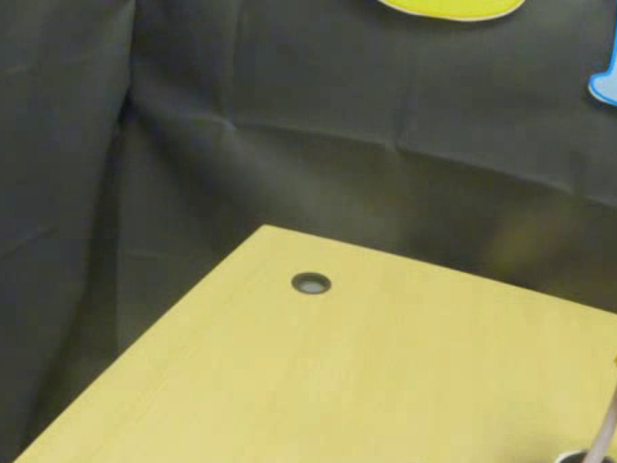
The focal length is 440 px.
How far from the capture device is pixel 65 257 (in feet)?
2.74

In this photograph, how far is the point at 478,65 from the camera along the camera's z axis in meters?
0.66

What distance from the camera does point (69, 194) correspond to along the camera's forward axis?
2.660 feet

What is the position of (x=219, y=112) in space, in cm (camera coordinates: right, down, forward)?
(-17.8, -27.7, 83.4)

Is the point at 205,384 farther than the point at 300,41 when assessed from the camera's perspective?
No

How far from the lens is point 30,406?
2.423 feet

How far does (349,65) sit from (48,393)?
3.283 ft

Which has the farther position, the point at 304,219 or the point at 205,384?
the point at 304,219

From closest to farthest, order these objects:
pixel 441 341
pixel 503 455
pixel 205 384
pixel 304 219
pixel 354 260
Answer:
pixel 503 455
pixel 205 384
pixel 441 341
pixel 354 260
pixel 304 219

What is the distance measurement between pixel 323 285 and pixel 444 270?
0.22 m

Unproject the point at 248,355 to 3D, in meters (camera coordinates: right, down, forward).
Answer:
(-0.068, 0.156, 0.464)

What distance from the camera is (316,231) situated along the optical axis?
2.808 feet

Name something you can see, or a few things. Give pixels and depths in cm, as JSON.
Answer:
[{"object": "desk", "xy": [322, 387], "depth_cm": 42.4}]

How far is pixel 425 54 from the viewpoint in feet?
2.24

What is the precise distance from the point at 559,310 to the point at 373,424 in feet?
1.41

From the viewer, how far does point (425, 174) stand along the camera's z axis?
2.468ft

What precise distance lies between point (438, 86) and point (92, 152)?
0.71 m

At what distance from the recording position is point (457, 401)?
41.5 cm
